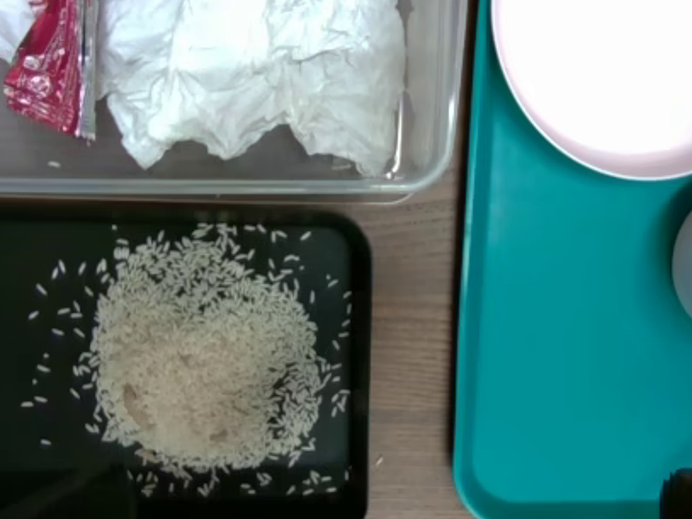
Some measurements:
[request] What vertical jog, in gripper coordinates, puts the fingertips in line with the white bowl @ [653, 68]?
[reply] Up: 1.9 in
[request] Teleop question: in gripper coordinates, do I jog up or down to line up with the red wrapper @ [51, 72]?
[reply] Up
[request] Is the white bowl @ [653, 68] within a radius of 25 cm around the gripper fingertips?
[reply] No
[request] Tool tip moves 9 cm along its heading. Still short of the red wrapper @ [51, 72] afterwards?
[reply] Yes
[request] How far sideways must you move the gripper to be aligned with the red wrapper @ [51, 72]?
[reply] Left: 6.3 in
